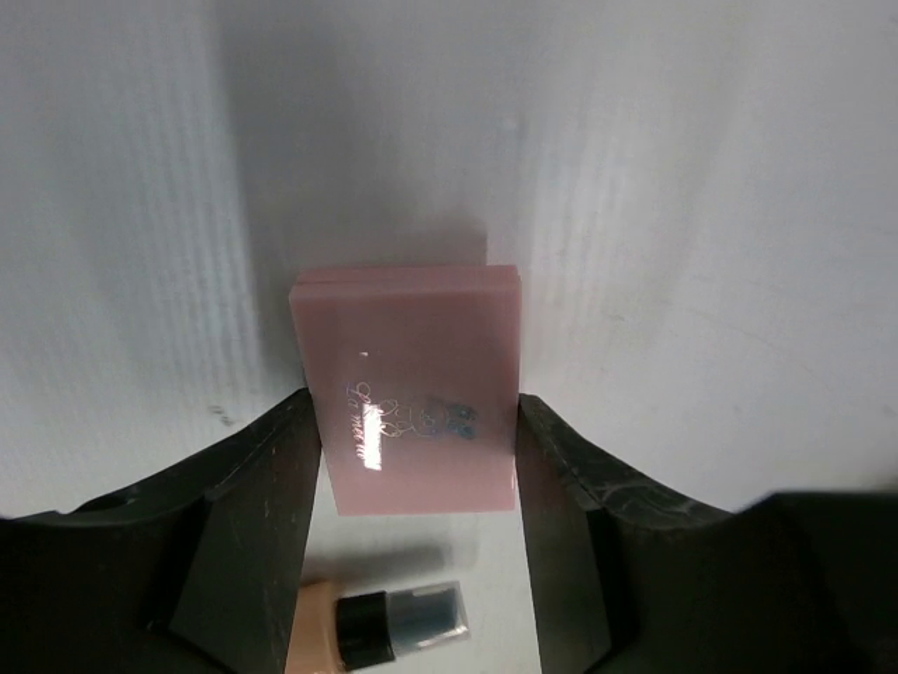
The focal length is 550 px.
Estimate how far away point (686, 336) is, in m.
0.16
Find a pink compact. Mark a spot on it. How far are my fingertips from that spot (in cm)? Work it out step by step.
Where the fingertips would meet: at (418, 404), depth ≈ 14.9 cm
Pink compact: at (410, 347), depth ≈ 13.0 cm
Ahead = object depth − fingertip depth = 13.0 − 14.9 = -1.9 cm
Right of the fingertips ≈ -0.1 cm
Down from the fingertips ≈ -1.6 cm
Total distance = √(ahead² + right² + down²) = √((-1.9)² + (-0.1)² + (-1.6)²) = 2.5 cm
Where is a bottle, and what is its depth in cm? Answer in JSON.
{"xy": [366, 631], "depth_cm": 17.5}
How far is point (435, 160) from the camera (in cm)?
12.4
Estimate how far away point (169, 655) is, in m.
0.07
